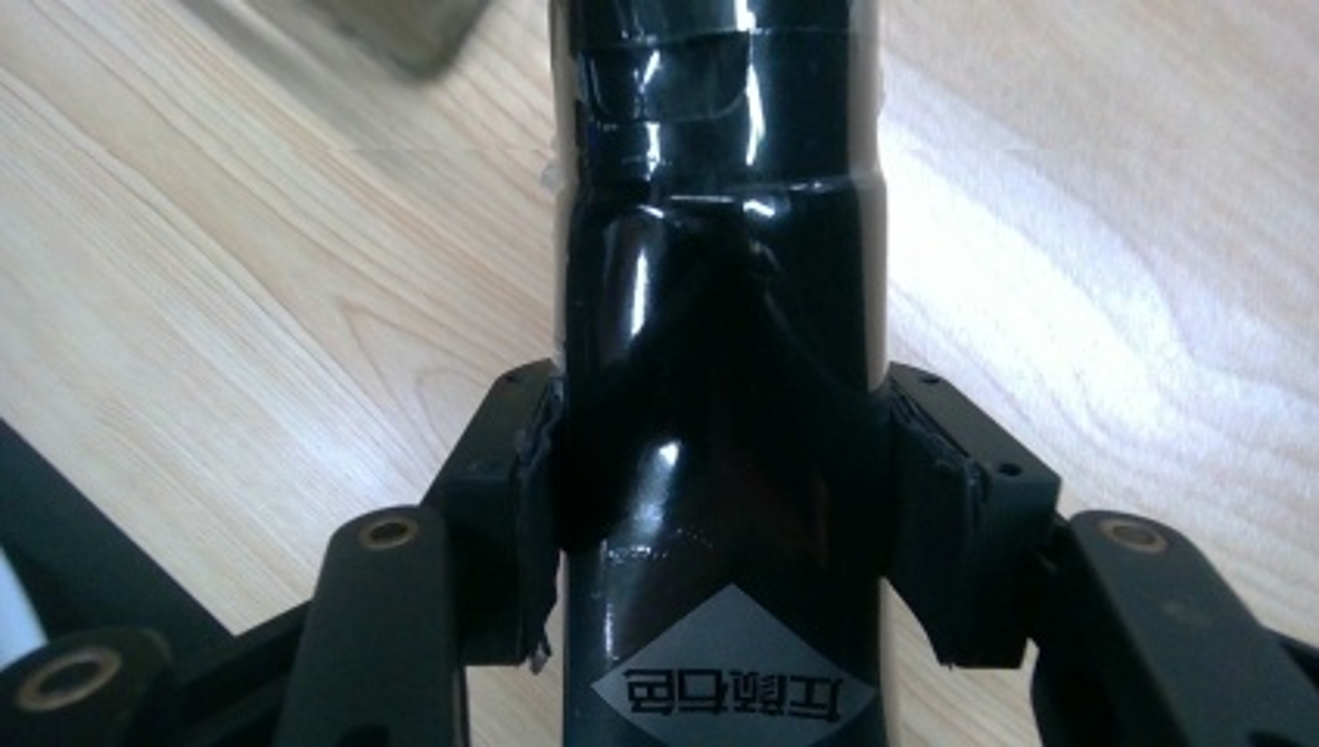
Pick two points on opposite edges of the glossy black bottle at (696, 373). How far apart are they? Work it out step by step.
True span ≈ 3.8 cm
Edges: (568, 375), (883, 371)
Span in the image = sqrt((883 - 568)^2 + (375 - 371)^2) = 315 px
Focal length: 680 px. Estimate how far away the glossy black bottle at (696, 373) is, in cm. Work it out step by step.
Depth = focal length * true span / span in the image = 680 * 3.8 / 315 = 8.2 cm
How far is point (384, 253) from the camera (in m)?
0.184
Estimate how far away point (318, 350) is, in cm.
18.9
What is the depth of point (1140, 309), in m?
0.156
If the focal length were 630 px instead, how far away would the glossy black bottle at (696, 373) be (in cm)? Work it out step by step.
Depth = focal length * true span / span in the image = 630 * 3.8 / 315 = 7.6 cm
